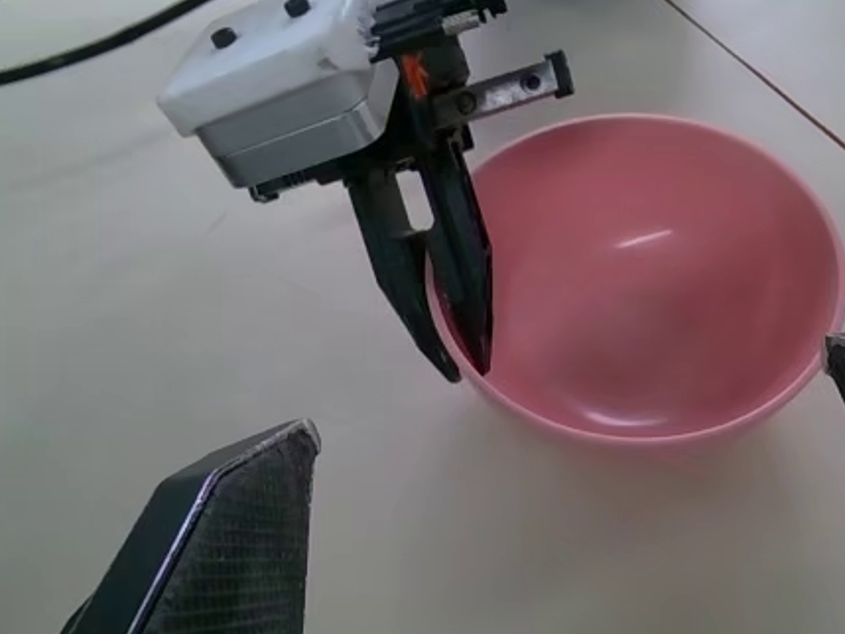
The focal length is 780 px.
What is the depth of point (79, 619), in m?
0.06
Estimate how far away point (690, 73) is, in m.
0.35
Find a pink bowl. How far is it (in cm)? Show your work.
Position in the image: (670, 268)
Edge pixels: (584, 437), (705, 127)
Span in the image = sqrt((705 - 584)^2 + (437 - 127)^2) = 333 px
Actual span ≈ 11.2 cm
Depth = focal length * actual span / span in the image = 780 * 11.2 / 333 = 26.2 cm
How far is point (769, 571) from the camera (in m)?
0.23
